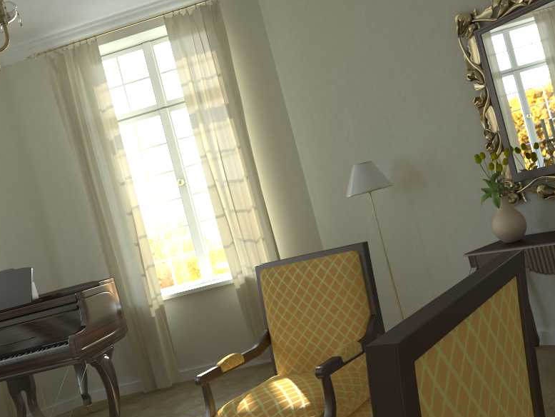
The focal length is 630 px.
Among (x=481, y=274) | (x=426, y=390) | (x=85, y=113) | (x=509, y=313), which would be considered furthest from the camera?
(x=85, y=113)

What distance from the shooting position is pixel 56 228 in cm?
638

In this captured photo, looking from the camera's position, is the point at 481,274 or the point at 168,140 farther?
the point at 168,140

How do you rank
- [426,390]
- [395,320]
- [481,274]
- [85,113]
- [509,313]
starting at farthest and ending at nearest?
[85,113]
[395,320]
[509,313]
[481,274]
[426,390]

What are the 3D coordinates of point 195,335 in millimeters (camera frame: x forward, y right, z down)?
(6182, -798, 1238)

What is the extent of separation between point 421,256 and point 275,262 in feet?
7.24

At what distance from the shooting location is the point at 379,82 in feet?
16.5

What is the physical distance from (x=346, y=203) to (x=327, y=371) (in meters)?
3.30

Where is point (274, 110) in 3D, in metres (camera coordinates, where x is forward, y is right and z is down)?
(6.03, -0.03, -0.93)

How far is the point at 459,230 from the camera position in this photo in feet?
15.4

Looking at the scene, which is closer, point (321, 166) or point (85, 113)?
point (321, 166)

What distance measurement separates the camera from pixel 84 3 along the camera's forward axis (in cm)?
571

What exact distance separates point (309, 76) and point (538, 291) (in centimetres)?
269

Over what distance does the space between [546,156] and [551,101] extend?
0.34 metres

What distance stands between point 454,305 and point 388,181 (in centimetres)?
393

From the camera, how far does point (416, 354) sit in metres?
0.85

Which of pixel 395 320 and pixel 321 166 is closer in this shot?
pixel 395 320

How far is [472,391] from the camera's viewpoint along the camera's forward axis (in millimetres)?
1036

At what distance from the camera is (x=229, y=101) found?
5.92 metres

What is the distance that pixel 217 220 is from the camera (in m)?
5.95

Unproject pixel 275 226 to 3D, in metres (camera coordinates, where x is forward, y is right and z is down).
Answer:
(6.04, -0.02, 0.17)

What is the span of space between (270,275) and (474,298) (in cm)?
213

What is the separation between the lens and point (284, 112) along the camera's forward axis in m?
6.01
